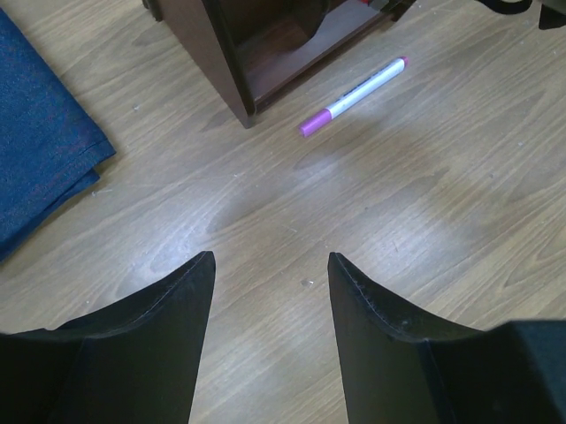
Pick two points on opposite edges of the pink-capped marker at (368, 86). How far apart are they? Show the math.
Real span ≈ 12.2 cm
Opposite edges: (301, 132), (407, 60)
Apparent span = √((407 − 301)² + (132 − 60)²) = 128 px
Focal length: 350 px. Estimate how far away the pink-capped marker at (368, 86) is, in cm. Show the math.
Distance = focal length × real span / apparent span = 350 × 12.2 / 128 = 33.4 cm
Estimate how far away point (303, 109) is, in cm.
31.7
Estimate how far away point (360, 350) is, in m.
0.09
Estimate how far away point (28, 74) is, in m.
0.25
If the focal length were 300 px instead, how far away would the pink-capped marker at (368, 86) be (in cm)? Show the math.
Distance = focal length × real span / apparent span = 300 × 12.2 / 128 = 28.6 cm
